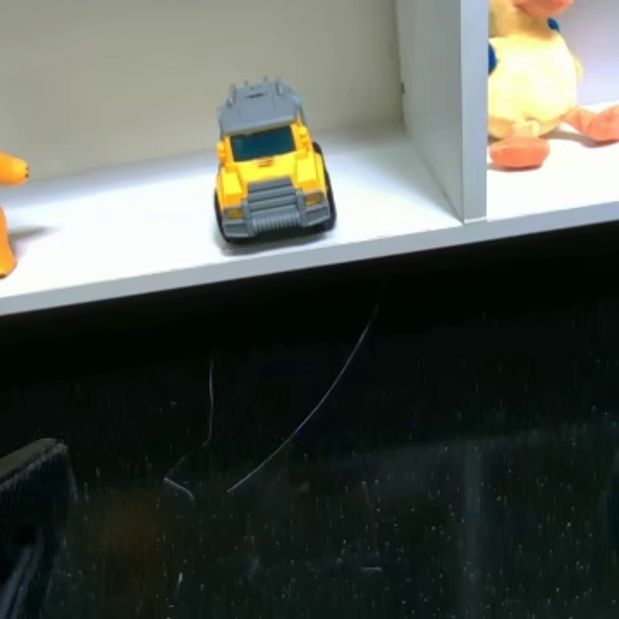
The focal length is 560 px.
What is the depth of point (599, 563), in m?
0.228
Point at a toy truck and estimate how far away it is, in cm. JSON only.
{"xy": [270, 164], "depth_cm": 28.6}
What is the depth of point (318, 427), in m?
0.319
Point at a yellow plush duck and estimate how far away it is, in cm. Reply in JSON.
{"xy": [532, 86], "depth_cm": 32.5}
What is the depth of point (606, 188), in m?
0.298
